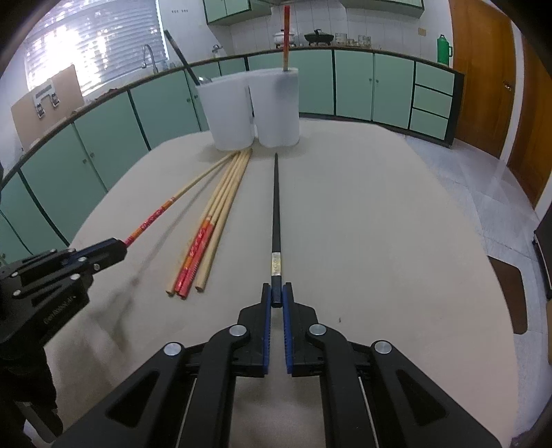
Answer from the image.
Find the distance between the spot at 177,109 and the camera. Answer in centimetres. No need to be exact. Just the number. 129
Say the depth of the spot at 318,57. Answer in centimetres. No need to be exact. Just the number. 141
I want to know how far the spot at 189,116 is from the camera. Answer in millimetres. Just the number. 1414
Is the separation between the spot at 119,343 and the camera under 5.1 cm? no
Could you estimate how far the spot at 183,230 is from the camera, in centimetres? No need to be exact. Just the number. 21
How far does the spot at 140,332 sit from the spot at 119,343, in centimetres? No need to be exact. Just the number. 3
